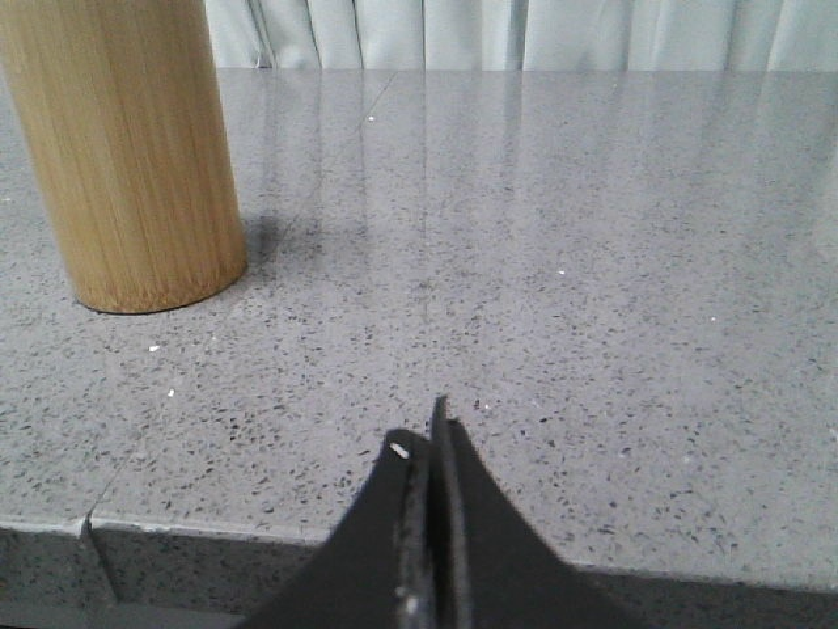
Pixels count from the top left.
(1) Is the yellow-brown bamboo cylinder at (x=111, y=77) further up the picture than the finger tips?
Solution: Yes.
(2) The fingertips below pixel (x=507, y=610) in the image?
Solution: No.
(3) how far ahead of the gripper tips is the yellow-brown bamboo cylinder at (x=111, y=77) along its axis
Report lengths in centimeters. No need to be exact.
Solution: Approx. 15 centimeters.
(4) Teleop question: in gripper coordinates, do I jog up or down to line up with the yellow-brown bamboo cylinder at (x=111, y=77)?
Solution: Up.
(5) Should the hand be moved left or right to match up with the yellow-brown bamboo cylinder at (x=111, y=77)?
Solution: Left.
